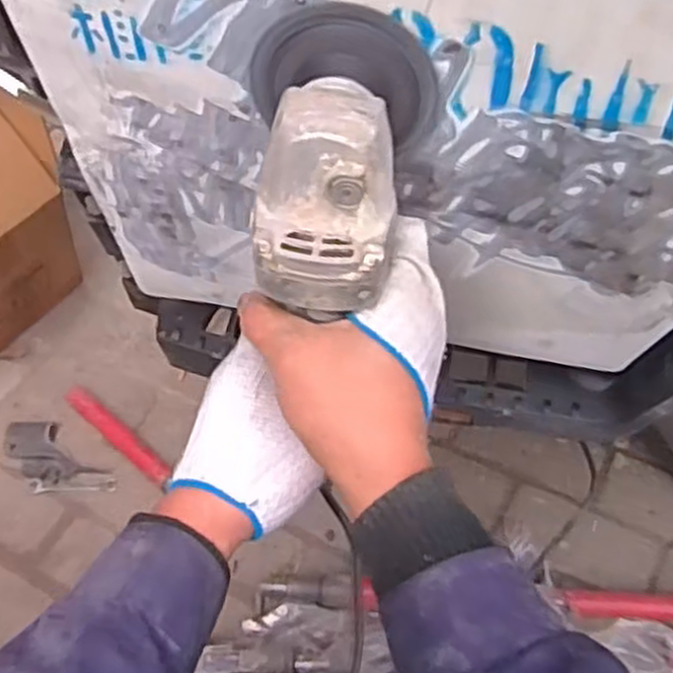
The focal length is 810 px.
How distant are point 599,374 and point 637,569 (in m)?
0.482

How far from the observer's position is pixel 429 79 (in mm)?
390

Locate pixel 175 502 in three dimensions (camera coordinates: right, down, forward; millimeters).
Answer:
(-88, 92, 447)

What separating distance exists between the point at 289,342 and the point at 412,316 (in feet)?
0.210

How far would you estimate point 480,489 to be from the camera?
1033mm

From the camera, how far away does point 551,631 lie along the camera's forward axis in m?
0.364

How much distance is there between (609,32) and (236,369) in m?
0.260

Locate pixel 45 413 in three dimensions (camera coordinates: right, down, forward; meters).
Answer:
(-0.409, 0.111, 1.156)

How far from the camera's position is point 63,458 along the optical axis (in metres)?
1.089

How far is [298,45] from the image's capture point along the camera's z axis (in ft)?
1.273

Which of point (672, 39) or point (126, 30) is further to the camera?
point (126, 30)

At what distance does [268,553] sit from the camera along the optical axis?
101.8cm

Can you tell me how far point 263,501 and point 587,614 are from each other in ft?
2.000

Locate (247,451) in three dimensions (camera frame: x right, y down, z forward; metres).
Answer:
(-0.048, 0.065, 0.450)

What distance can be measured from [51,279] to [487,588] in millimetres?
983

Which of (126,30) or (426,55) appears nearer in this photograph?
(426,55)

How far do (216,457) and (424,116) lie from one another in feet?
0.704

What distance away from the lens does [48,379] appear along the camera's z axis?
3.896 feet

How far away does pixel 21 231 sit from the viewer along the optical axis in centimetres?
107.2

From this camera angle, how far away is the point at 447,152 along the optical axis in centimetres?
42.9
